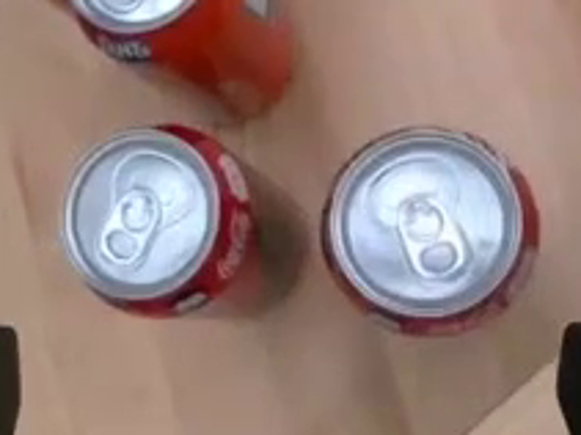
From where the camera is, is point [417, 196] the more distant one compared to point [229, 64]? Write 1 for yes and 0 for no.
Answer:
0
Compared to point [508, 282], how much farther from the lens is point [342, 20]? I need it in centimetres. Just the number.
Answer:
14.1
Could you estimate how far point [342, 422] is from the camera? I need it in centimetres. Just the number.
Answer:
38.0
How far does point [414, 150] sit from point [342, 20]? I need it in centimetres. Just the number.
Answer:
15.2
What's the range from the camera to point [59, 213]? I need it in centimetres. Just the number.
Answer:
41.8
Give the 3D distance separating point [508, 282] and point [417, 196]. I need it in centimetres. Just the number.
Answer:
3.5
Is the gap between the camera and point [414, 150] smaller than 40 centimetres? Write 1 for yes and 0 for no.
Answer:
1
